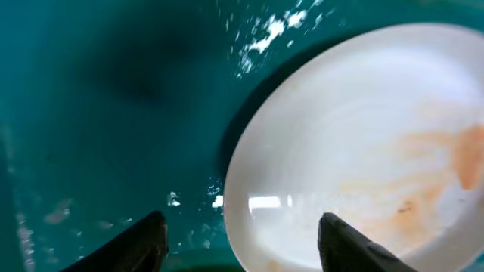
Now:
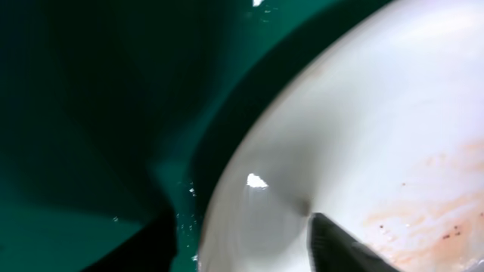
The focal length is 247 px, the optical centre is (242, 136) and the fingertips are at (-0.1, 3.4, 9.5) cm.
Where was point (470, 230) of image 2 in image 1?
[418, 207]
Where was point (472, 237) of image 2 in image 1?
[421, 213]
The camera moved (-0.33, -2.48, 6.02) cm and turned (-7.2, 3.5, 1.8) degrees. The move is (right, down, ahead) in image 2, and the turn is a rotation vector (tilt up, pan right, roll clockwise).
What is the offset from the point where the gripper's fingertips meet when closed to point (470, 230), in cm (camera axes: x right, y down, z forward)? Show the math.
In image 1: (418, 207)
Lens distortion: small
Corrected for the turn = (418, 207) rotated by (7.2, -3.5, -1.8) degrees = (394, 167)
Disparity in x = 394 - 470 = -76 px
Pixels from centre = 394 - 242 = 152 px
Depth = (focal length · move right - pixels from centre · move ahead) / disparity = (247 · (-0.33) - 152 · 6.02) / (-76) = (-81.51 - 915.04) / (-76) = -996.55 / (-76) = 13.1 cm
Right of the camera ≈ 12.2 cm
Down from the camera ≈ 5.1 cm
From the fingertips = (right, down, depth) - fingertips = (12.2, 5.1, 13.1) - (-0.1, 3.4, 9.5) = (12.3, 1.7, 3.6) cm
Between the fingers? no
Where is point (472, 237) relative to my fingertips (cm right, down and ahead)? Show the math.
In image 1: (421, 213)
Lens distortion: small
Corrected for the turn = (421, 213) rotated by (7.2, -3.5, -1.8) degrees = (396, 173)
Disparity in x = 396 - 472 = -76 px
Pixels from centre = 396 - 242 = 154 px
Depth = (focal length · move right - pixels from centre · move ahead) / disparity = (247 · (-0.33) - 154 · 6.02) / (-76) = (-81.51 - 927.08) / (-76) = -1008.59 / (-76) = 13.3 cm
Right of the camera = (x - centre x) · depth / focal length = (472 - 242) · 13.3 / 247 = 12.4 cm
Down from the camera = (y - centre y) · depth / focal length = (237 - 136) · 13.3 / 247 = 5.4 cm
From the fingertips = (right, down, depth) - fingertips = (12.4, 5.4, 13.3) - (-0.1, 3.4, 9.5) = (12.5, 2.0, 3.8) cm
Between the fingers? no
